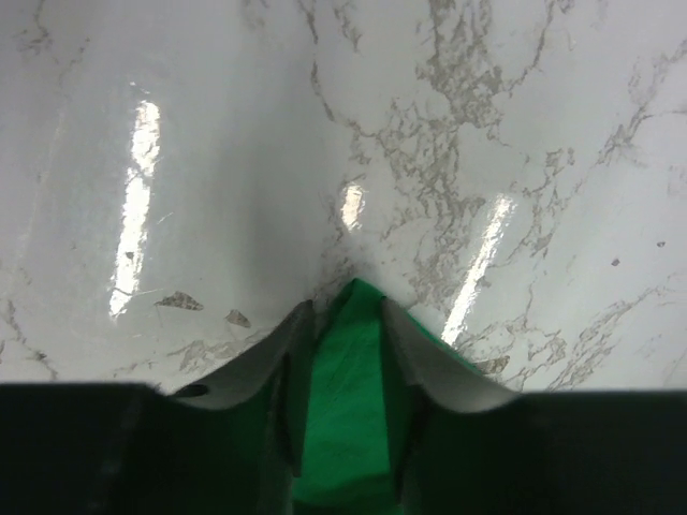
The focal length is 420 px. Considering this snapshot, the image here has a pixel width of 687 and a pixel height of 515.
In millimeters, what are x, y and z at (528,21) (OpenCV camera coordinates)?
(57, -75, 131)

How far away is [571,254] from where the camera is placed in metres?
0.17

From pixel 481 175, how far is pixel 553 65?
42 millimetres

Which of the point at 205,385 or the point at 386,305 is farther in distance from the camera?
the point at 386,305

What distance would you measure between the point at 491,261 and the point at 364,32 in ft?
0.30

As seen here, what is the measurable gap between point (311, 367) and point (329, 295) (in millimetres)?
26

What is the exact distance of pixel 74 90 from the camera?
111 mm

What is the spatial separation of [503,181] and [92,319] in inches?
5.80

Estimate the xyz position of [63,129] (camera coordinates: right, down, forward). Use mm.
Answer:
(-78, -36, 114)

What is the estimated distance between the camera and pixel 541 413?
0.03 meters

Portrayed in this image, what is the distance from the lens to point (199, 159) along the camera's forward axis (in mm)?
125

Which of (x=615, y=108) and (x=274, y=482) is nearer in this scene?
(x=274, y=482)

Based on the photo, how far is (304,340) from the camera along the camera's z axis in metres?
0.11

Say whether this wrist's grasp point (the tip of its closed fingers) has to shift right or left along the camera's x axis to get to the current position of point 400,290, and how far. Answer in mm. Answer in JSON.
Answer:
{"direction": "right", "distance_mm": 21}

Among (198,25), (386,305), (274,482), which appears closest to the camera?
(274,482)

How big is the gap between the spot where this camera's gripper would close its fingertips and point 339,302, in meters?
0.005

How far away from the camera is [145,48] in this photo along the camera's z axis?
0.365 feet

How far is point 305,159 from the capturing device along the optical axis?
0.13 metres

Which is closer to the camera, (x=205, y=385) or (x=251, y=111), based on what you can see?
(x=205, y=385)

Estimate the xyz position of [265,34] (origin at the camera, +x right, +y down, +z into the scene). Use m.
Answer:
(-0.023, -0.063, 0.117)

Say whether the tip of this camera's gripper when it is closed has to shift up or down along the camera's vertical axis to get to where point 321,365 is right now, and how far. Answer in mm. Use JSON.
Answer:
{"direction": "down", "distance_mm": 21}

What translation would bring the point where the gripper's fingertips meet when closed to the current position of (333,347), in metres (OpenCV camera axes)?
(-0.004, 0.014, 0.006)

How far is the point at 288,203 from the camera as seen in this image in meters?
0.14

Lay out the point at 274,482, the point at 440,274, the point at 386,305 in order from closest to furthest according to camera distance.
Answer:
1. the point at 274,482
2. the point at 386,305
3. the point at 440,274

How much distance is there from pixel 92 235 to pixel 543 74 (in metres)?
0.15

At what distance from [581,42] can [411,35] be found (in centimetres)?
5.9

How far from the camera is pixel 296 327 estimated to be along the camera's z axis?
11.5cm
